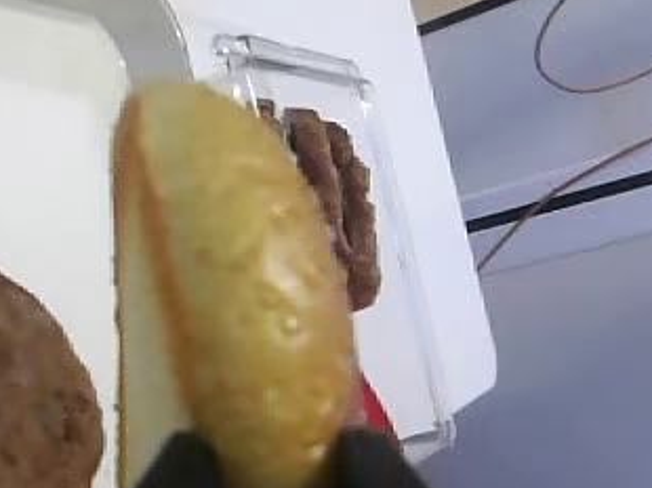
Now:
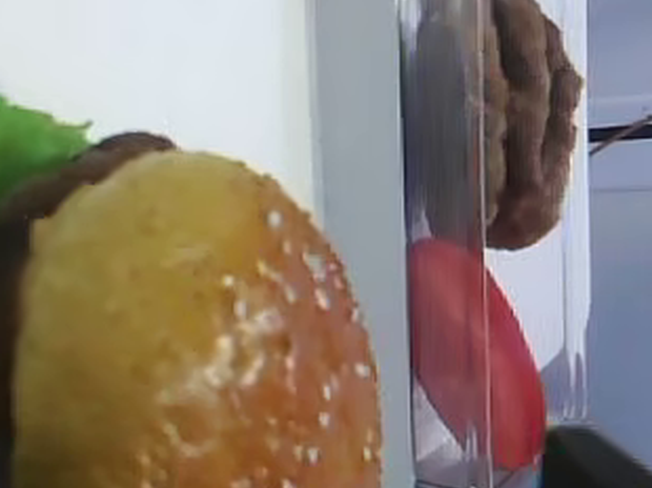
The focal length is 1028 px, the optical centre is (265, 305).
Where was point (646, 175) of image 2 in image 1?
[564, 243]
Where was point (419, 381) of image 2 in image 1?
hidden
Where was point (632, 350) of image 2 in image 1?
[611, 410]
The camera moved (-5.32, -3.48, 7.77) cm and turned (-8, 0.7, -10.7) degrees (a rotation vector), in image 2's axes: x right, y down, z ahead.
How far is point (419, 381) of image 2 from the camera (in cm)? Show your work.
Same point in image 1: hidden, so can't triangulate
Depth ~ 34.1 cm
